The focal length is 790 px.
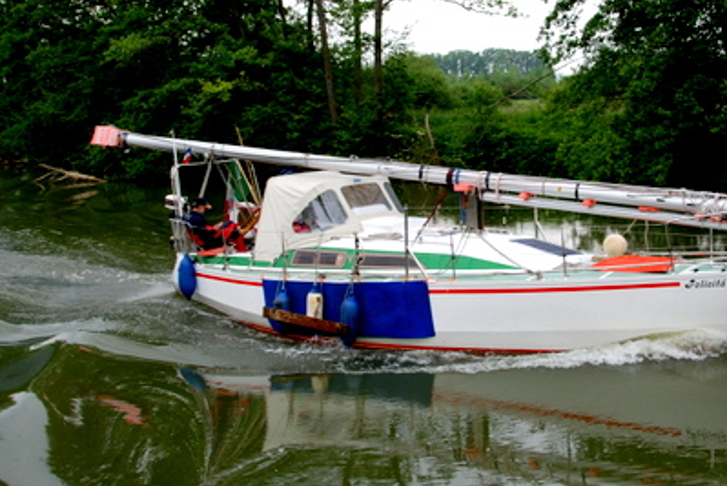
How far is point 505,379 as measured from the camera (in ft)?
33.1

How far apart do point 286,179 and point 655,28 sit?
11.9 m

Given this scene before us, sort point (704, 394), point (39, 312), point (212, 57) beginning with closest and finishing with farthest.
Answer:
point (704, 394) < point (39, 312) < point (212, 57)

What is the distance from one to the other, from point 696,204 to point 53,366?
8.36m

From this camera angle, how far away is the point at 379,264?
11.6 meters

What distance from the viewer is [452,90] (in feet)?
124

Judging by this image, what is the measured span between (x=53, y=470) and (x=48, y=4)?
1222 inches

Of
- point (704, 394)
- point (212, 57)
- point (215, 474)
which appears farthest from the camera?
point (212, 57)

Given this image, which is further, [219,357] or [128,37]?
[128,37]

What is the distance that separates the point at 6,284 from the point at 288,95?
51.0 feet

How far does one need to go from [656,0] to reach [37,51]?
25.9 metres

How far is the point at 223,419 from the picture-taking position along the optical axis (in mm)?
9207

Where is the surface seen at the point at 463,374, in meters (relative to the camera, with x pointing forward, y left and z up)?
(10.40, -1.33, -1.72)

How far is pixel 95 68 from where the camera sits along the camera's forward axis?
1331 inches

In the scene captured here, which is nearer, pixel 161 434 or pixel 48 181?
pixel 161 434

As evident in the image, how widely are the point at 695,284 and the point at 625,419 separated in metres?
2.21

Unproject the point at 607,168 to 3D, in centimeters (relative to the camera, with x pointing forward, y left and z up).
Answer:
(2108, -672, 204)

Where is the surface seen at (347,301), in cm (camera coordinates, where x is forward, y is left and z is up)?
(1120, 21, -81)

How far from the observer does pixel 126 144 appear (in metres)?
15.1

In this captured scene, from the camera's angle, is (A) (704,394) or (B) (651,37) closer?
(A) (704,394)

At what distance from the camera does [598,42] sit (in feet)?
68.5

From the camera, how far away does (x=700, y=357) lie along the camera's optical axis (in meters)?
10.2

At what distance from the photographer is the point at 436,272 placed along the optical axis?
437 inches
